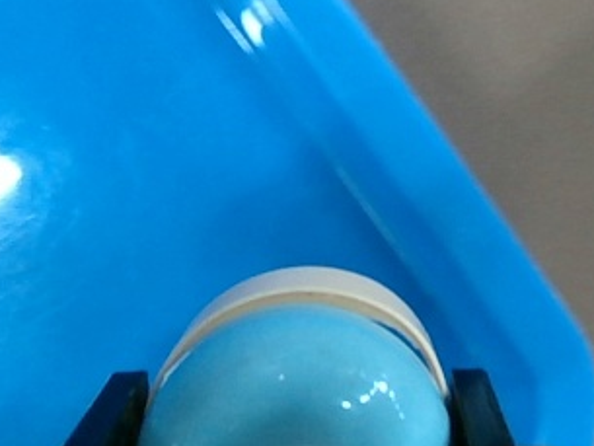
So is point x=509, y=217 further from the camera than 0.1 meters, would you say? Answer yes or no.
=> Yes.
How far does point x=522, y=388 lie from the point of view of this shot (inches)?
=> Its depth is about 7.0 inches.
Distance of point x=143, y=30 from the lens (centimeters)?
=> That's 18.0 centimeters.
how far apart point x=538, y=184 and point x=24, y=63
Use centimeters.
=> approx 13.2 centimeters
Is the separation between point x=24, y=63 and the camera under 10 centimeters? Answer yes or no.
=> No.
